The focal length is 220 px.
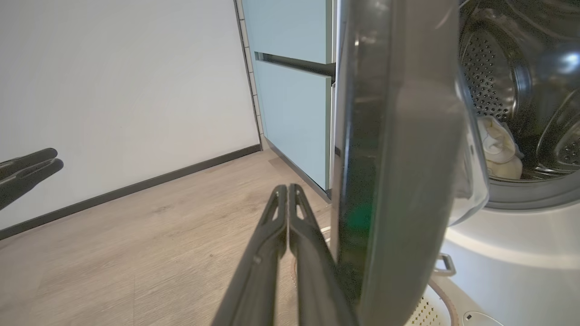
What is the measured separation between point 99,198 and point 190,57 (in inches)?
31.10

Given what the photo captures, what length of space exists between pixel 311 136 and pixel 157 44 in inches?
28.71

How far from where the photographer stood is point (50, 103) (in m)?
0.810

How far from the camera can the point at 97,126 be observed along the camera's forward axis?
91.2cm

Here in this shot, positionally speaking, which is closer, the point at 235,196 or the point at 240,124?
the point at 235,196

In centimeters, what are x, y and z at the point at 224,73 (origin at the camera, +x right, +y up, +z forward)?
(-29.3, 40.9, 100.4)

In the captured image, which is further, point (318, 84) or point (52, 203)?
point (52, 203)

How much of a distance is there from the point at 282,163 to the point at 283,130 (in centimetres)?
23.7

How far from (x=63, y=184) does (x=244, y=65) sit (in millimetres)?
977

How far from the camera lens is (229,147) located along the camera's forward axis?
119.7 cm

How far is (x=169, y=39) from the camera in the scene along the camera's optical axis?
0.873 metres

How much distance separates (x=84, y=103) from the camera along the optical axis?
33.79 inches

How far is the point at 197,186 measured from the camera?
1.044m

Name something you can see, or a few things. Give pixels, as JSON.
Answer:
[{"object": "steel drum", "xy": [494, 67]}, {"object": "door", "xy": [399, 135]}]

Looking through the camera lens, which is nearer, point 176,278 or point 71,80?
point 176,278

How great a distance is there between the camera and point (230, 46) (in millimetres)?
962

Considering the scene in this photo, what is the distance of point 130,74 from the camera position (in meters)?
0.879

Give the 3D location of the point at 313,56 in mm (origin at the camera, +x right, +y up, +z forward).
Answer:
(68, 288, 591)
